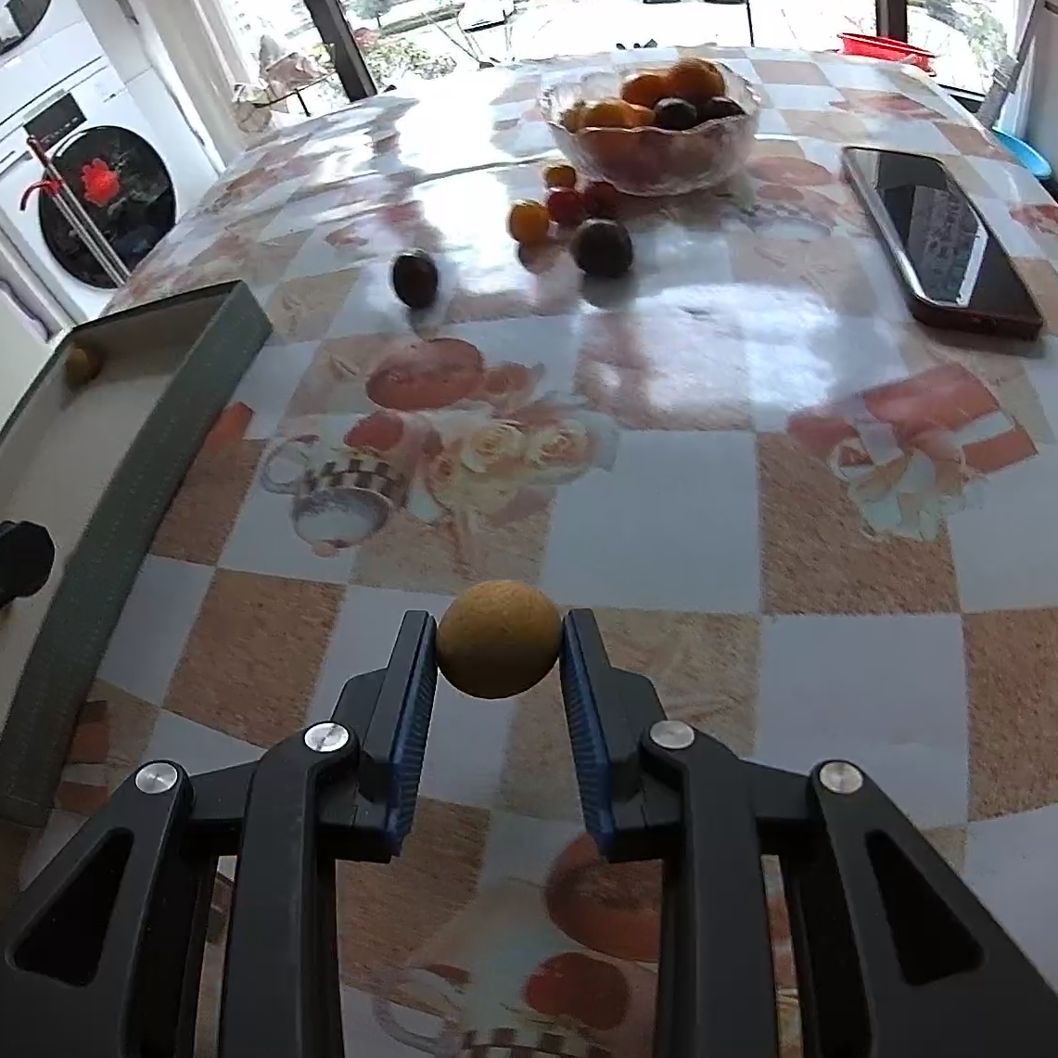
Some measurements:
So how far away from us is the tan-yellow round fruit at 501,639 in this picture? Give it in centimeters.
10.6 cm
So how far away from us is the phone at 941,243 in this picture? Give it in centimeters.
19.3 cm
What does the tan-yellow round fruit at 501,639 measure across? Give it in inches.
1.0 in
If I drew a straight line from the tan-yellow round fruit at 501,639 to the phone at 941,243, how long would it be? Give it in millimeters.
274 mm
